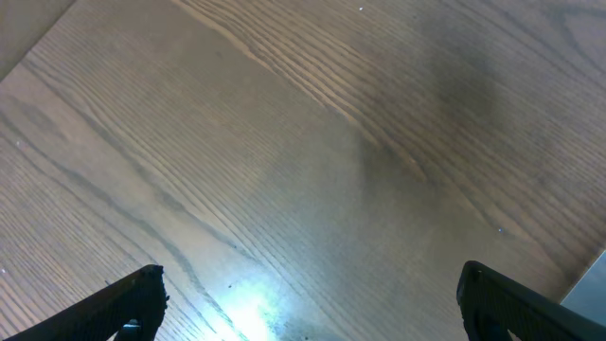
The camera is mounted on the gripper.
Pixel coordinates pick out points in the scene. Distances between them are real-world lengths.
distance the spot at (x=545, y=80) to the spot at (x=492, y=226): 178 mm.
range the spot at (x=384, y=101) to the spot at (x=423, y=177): 97 mm.
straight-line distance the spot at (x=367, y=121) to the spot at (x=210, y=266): 240 mm.
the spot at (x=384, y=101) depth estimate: 355 mm.
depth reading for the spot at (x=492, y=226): 319 mm.
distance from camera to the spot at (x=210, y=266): 340 mm.
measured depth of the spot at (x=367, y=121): 352 mm.
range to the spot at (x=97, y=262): 353 mm.
